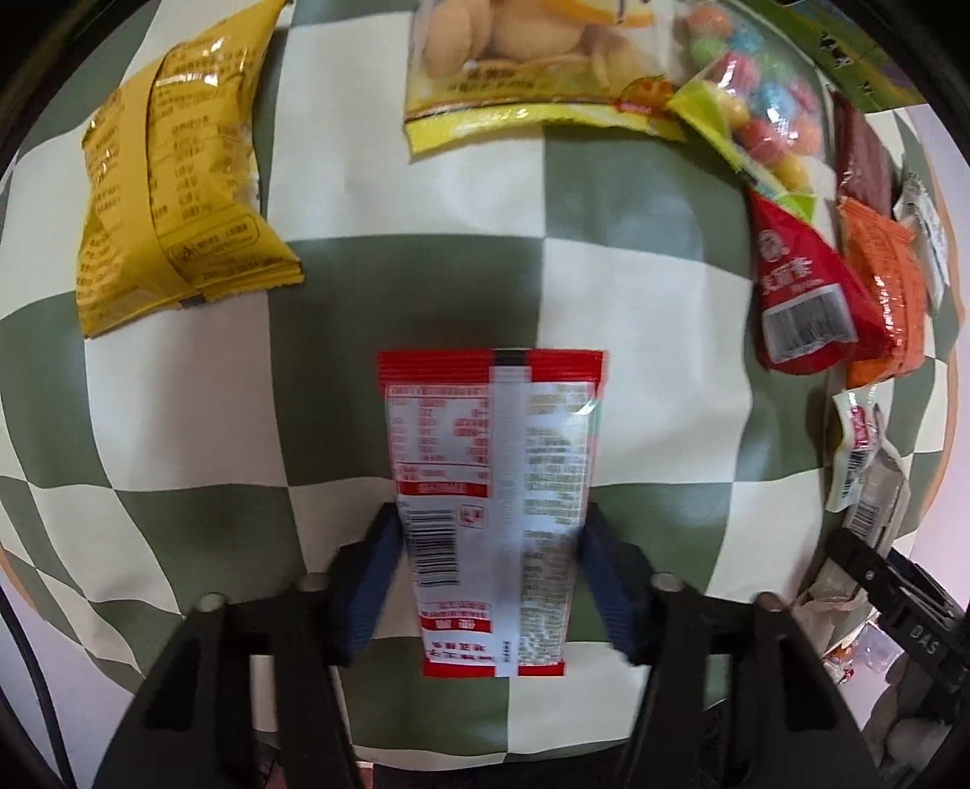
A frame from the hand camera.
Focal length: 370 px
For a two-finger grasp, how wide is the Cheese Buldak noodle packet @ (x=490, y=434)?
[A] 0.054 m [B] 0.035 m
A
